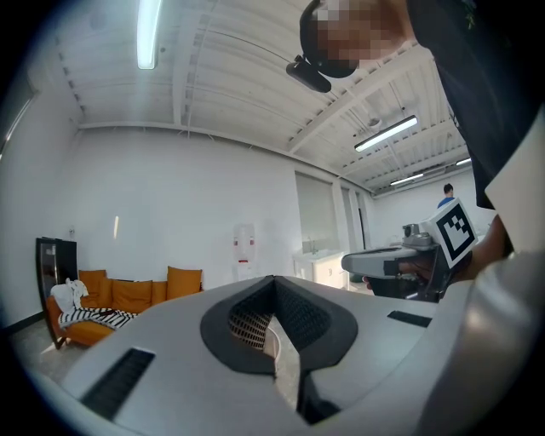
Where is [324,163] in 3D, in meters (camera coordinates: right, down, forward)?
(1.310, -1.400, 3.140)

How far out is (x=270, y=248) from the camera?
2.10m

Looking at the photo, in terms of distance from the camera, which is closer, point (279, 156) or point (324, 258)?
point (324, 258)

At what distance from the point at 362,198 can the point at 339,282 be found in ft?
13.13

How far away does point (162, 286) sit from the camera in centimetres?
110.4

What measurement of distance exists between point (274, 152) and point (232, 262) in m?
2.28

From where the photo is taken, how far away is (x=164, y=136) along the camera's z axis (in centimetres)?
146.6

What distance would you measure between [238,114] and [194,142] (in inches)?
32.72

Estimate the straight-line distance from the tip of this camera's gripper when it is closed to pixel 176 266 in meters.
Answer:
1.86

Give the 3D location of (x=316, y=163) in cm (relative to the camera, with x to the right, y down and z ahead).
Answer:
(103.7, -133.2, 296.8)

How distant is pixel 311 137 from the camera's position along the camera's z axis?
2066 mm

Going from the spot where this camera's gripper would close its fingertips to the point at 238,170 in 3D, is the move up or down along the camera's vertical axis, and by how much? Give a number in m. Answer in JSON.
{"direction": "up", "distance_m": 0.827}

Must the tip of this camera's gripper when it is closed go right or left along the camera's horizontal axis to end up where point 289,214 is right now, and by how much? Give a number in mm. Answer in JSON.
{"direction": "right", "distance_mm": 271}

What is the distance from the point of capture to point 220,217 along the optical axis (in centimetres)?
178.0

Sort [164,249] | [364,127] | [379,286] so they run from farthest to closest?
[364,127]
[164,249]
[379,286]

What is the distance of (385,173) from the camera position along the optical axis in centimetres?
376.0

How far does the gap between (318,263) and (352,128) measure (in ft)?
8.46

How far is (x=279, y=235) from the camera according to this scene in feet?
7.36

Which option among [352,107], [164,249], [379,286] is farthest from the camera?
[352,107]

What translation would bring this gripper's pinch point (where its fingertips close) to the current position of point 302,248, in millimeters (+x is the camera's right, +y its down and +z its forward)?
(599, 627, 2574)

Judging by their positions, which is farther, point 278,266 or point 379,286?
point 278,266

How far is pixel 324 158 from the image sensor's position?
3059mm

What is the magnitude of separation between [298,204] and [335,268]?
1.44 m

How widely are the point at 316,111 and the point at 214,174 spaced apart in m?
1.93

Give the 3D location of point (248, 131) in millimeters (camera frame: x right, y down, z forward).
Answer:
(-472, -1534, 2042)

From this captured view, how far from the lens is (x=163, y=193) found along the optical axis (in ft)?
4.61
